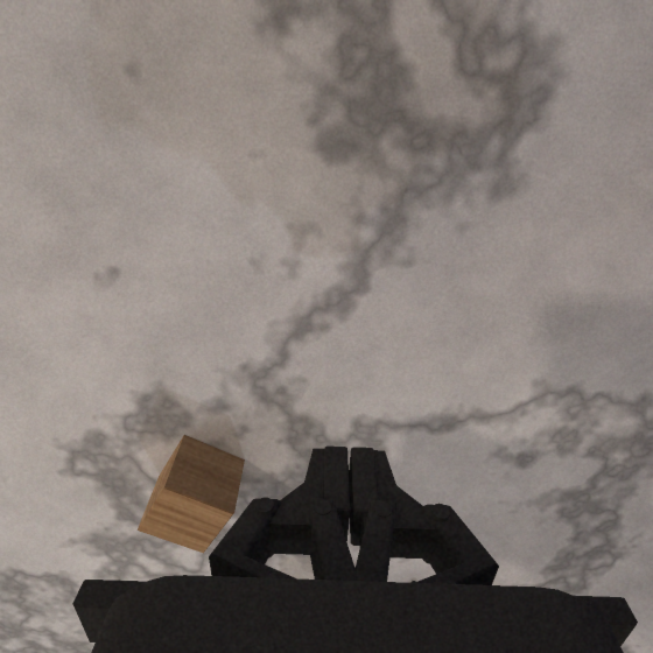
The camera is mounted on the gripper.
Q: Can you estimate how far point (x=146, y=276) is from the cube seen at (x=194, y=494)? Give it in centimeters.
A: 9.2
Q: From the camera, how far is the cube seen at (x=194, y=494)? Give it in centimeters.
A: 18.7
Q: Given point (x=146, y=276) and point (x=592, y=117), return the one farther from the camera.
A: point (x=146, y=276)
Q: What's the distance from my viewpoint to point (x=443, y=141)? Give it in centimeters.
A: 15.0
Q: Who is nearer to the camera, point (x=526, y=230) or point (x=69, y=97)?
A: point (x=69, y=97)
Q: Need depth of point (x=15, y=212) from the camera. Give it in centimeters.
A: 15.9
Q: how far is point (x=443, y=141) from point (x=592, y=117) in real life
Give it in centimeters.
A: 4.9
